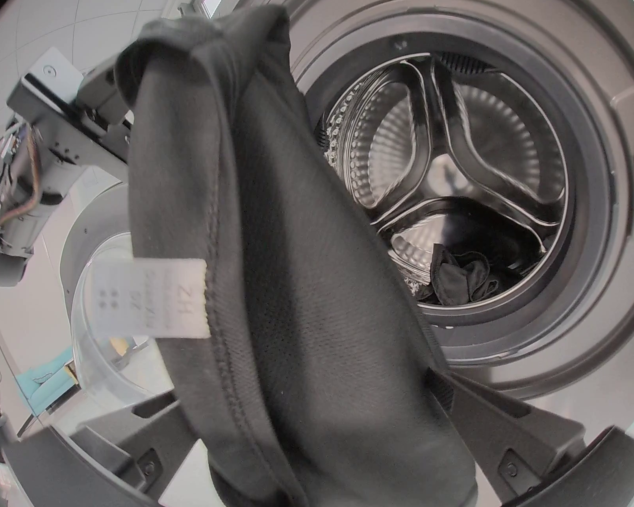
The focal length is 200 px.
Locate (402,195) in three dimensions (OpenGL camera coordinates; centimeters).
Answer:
(18.5, 12.8, -41.8)

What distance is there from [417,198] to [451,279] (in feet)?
0.64

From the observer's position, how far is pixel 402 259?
50.6 centimetres

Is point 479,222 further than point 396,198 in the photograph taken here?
No

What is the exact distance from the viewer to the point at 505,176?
0.27m

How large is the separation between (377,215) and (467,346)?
38.4cm

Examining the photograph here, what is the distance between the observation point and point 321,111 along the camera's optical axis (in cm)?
19.8

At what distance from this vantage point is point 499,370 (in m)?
0.15

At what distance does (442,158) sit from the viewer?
12.82 inches

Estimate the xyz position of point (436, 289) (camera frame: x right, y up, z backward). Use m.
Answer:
(0.191, -0.056, -0.291)

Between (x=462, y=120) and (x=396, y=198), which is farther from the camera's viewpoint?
(x=396, y=198)

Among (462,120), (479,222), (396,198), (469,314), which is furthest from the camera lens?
(396,198)

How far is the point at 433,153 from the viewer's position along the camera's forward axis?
1.087ft

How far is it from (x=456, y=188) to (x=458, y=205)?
0.04 m

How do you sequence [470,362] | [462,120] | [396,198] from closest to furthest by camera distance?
[470,362], [462,120], [396,198]

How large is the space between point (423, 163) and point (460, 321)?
0.977 ft

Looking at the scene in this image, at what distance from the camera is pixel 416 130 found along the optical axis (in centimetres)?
34.2

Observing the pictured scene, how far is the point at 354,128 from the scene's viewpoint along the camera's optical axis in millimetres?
429

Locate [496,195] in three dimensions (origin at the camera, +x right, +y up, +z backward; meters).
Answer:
(0.328, 0.112, -0.292)

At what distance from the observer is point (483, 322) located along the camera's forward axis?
0.609 ft

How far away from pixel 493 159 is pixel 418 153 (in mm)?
143

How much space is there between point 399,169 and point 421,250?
203mm
